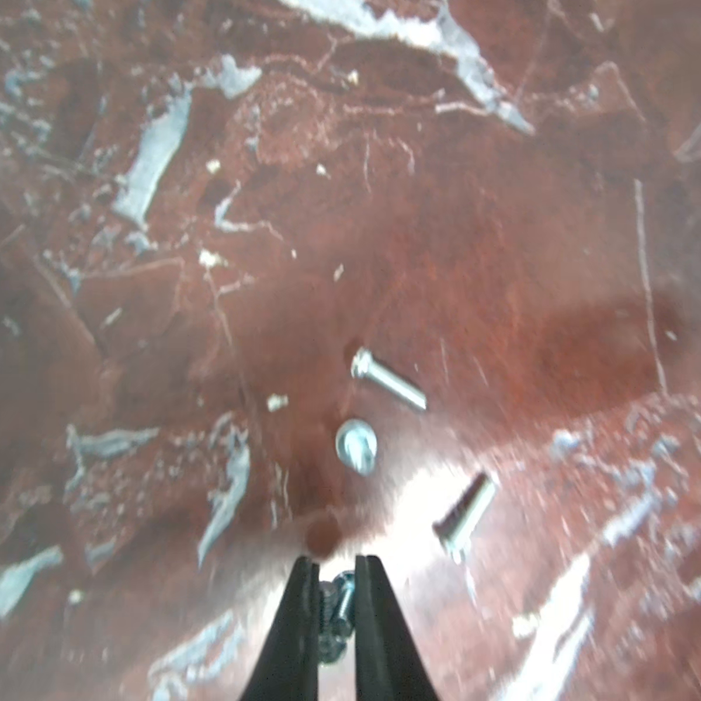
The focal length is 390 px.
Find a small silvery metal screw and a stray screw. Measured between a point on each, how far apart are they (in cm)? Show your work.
Small silvery metal screw: at (369, 368), depth ~ 10.7 cm
Stray screw: at (455, 527), depth ~ 11.7 cm
Offset across the image ~ 5.2 cm
Depth offset = 11.7 - 10.7 = 1.0 cm
Total distance = sqrt(offset across the image**2 + depth offset**2) = sqrt(5.2**2 + 1.0**2) = 5.3 cm
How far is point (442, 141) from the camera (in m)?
0.11
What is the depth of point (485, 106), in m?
0.11
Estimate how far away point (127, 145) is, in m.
0.10
